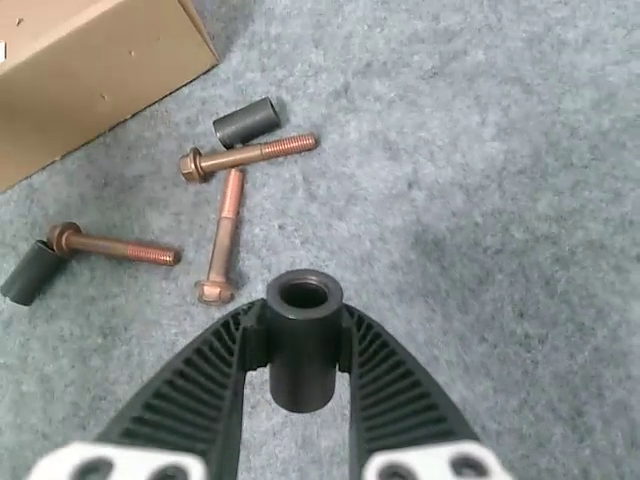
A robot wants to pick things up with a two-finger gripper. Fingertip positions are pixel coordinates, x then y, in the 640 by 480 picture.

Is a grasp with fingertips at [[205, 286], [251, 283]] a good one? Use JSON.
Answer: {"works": false, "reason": "off_balance"}

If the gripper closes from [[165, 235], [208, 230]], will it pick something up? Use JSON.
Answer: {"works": false, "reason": "misses"}

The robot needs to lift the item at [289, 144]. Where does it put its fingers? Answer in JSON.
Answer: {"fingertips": [[199, 212], [265, 238]]}

